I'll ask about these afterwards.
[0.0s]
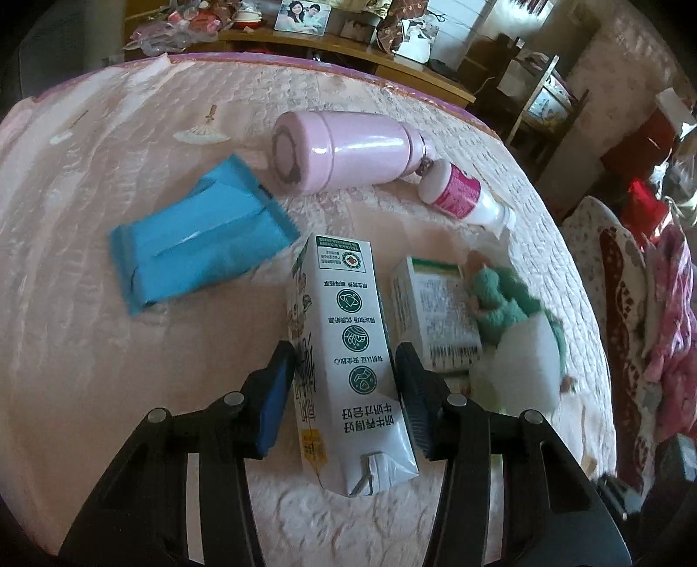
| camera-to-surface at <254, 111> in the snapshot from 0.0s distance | 270 millimetres |
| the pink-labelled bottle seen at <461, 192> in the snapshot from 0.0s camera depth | 223 millimetres |
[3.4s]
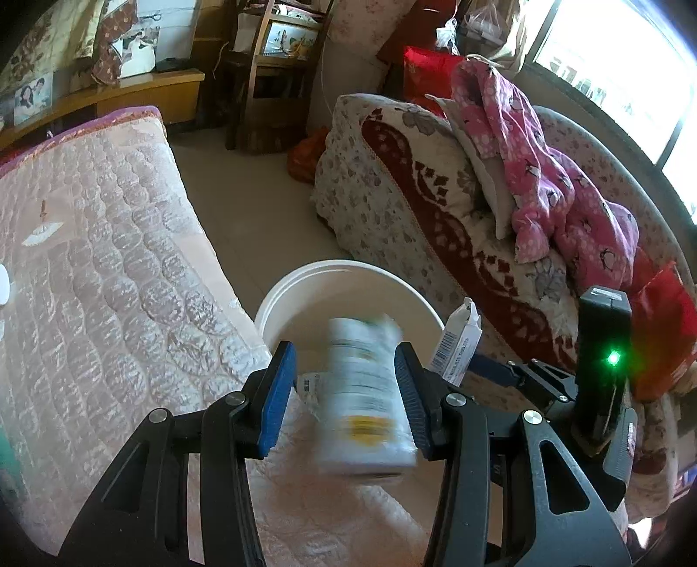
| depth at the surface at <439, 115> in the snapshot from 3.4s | 643 millimetres |
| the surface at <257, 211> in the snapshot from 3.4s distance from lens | 947 millimetres |
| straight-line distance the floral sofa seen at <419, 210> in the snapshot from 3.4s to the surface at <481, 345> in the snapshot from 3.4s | 347 millimetres |
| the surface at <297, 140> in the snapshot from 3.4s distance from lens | 1267 millimetres |
